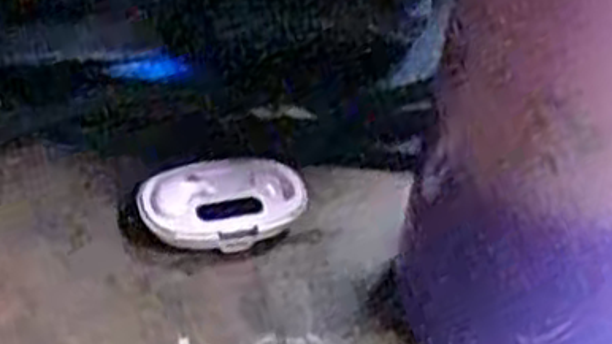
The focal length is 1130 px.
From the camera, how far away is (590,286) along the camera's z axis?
0.398m

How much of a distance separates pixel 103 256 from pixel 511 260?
15.0 centimetres

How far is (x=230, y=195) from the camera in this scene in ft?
1.402

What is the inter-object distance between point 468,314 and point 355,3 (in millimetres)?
127

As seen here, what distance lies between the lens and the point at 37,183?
1.494 feet

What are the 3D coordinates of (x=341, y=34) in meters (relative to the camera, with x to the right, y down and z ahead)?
(0.014, -0.054, 0.445)

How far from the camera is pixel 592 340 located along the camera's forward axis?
395 millimetres

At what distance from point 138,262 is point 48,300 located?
3.7 cm

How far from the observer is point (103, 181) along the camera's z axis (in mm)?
451

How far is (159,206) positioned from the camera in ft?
1.377

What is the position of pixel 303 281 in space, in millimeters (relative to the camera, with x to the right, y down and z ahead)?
(-1, 41, 422)

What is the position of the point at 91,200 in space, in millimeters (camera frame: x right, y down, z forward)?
(-86, 11, 445)

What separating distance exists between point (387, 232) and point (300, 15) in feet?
0.298

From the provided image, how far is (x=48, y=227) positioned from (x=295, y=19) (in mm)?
126

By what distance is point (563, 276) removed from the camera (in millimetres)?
400

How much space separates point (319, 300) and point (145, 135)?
0.102 metres

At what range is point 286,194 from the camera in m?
0.431

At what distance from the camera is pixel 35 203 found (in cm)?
44.6
